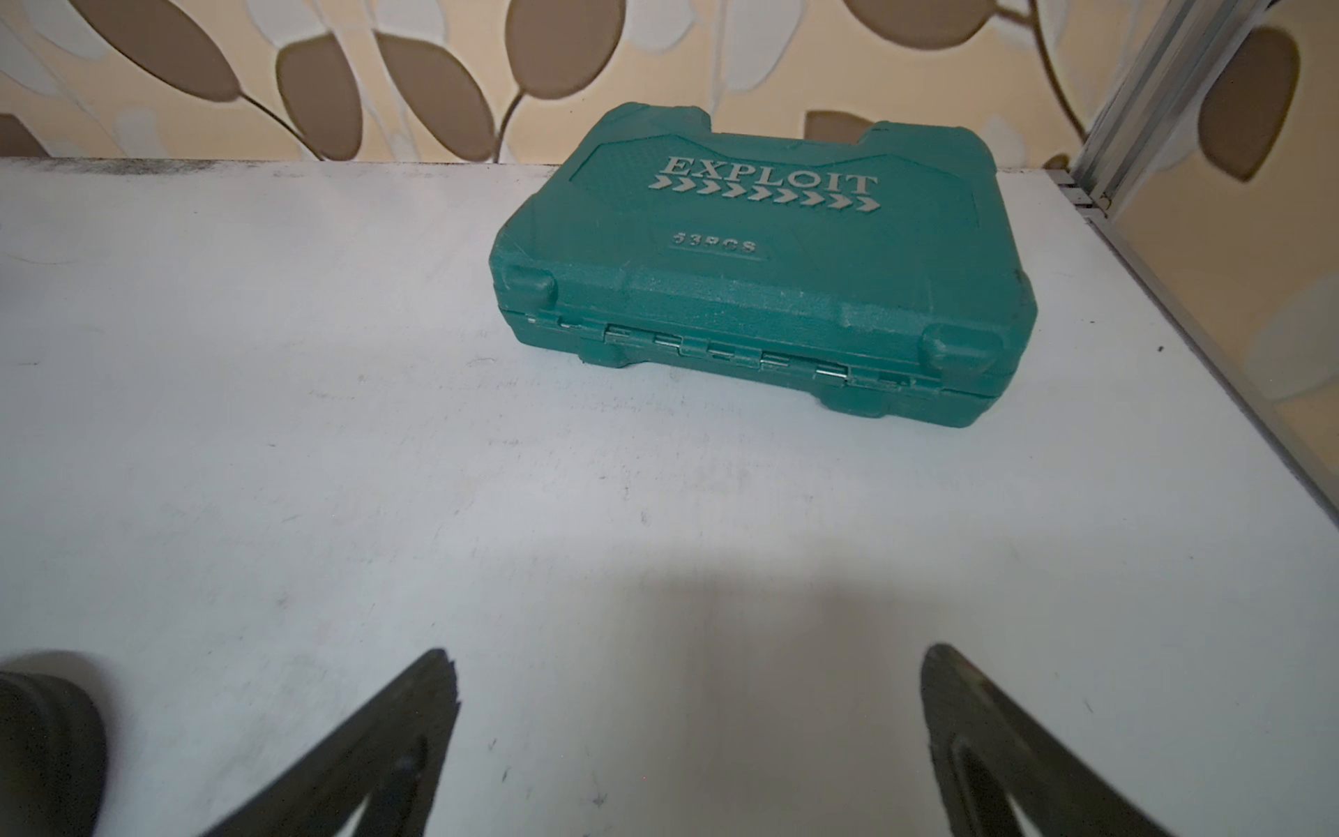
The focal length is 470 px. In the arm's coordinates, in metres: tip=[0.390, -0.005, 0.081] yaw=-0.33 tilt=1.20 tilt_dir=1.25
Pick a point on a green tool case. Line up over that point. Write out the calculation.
Green tool case: at (761, 268)
Where the gripper would land: (688, 742)
Error right in the image ≈ 0.033 m
Error up in the image ≈ 0.153 m
Image right, in the arm's axes = (cos(yaw), sin(yaw)) = (cos(-0.33), sin(-0.33)) = (0.946, -0.324)
Image up, in the arm's axes = (-sin(yaw), cos(yaw)) = (0.324, 0.946)
Move = error right · image right + error up · image up = 0.033 · (0.946, -0.324) + 0.153 · (0.324, 0.946) = (0.081, 0.134) m
New position = tip + move = (0.390, -0.005) + (0.081, 0.134) = (0.471, 0.129) m
Length of the move = √(0.081² + 0.134²) = 0.157 m
Lined up already (within 0.02 m)? 0.157 ≥ 0.02, so no
